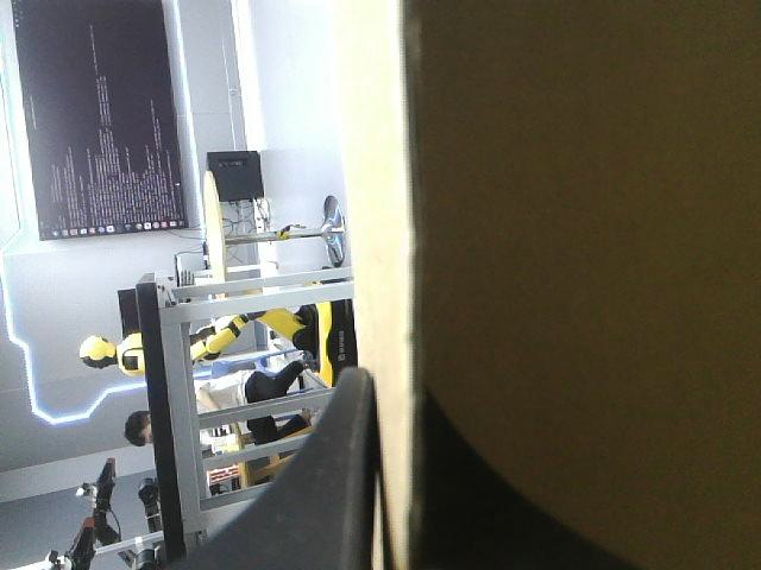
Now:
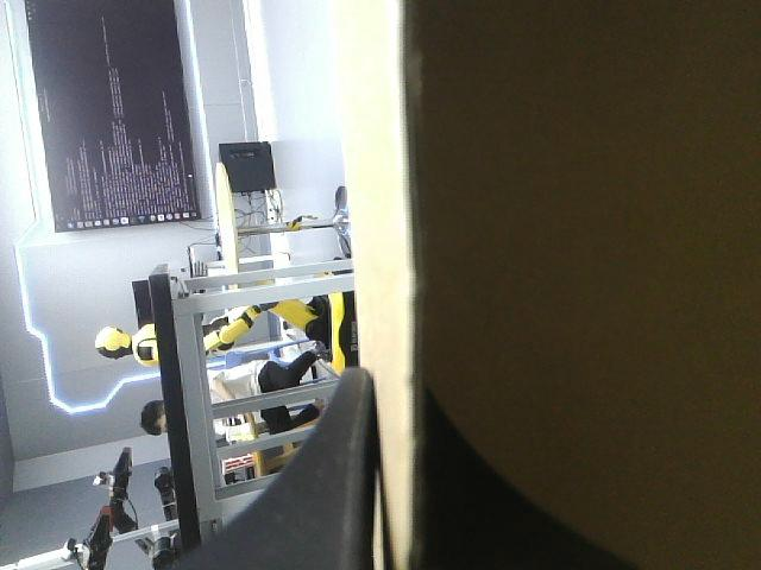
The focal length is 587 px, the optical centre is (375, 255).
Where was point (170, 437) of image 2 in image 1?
[155, 447]
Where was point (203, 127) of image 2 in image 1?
[191, 135]
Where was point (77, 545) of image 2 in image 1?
[59, 557]
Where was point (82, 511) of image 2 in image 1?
[64, 523]
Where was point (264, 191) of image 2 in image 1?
[252, 200]
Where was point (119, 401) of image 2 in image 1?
[103, 412]
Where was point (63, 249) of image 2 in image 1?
[48, 258]
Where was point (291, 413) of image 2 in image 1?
[278, 424]
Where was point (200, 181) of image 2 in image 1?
[187, 189]
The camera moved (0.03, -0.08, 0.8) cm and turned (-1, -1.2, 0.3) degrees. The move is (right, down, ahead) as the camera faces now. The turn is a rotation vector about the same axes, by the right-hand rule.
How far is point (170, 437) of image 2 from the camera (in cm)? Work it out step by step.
In image 1: (155, 447)
Lens distortion: small
Corrected for the turn = (155, 447) rotated by (1, 1.2, -0.3) degrees = (171, 435)
Parallax in y = 435 - 437 = -2 px, too small to triangulate
Depth ≈ 151.8 cm
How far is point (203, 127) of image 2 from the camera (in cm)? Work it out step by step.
In image 1: (191, 135)
Lens distortion: small
Corrected for the turn = (191, 135) rotated by (1, 1.2, -0.3) degrees = (203, 126)
Parallax in y = 126 - 127 = -1 px, too small to triangulate
Depth ≈ 556.5 cm
